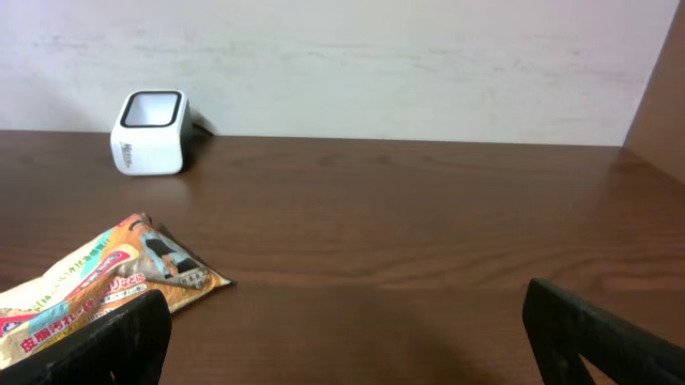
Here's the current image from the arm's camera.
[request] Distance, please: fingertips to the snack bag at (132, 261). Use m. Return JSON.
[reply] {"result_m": 0.252}
